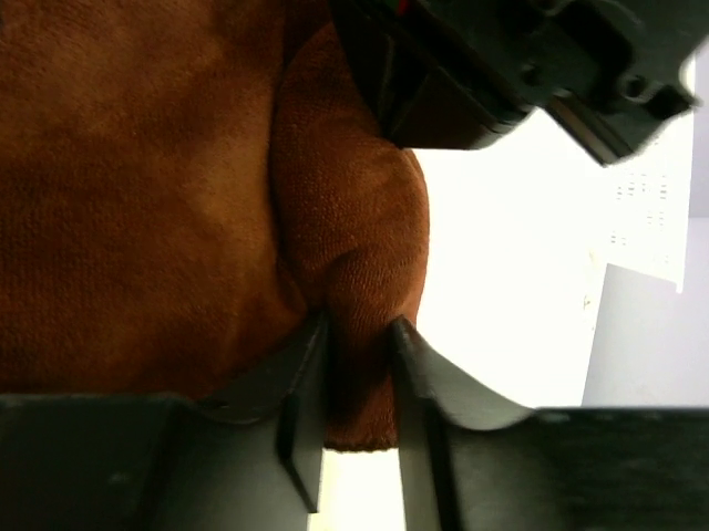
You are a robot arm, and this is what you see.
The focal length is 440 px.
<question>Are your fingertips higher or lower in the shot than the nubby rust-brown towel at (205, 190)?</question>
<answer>lower</answer>
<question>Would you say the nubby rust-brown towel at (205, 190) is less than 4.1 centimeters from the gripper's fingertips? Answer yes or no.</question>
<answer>no</answer>
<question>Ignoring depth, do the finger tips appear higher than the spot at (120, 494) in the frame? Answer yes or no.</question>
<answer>yes</answer>
